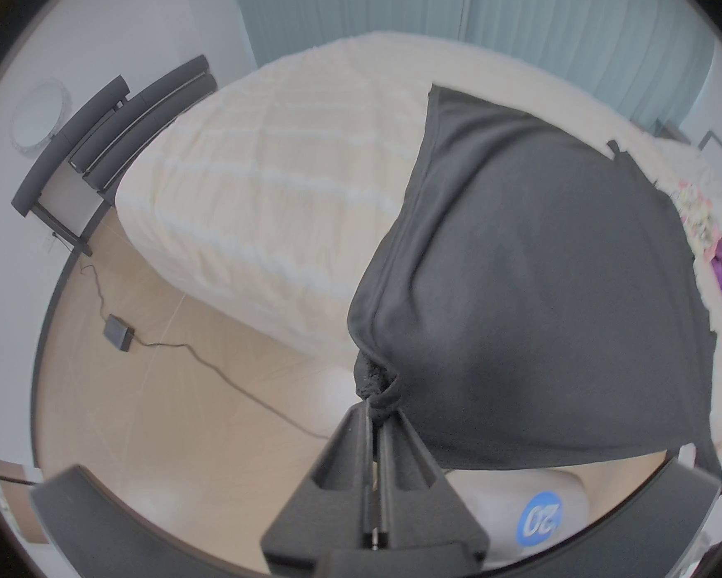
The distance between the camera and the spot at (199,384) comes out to 52 cm.
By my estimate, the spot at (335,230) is 16 cm from the camera.
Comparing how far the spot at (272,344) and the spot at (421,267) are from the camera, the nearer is the spot at (421,267).
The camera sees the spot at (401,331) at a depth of 13 cm.
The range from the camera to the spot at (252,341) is 57 cm.
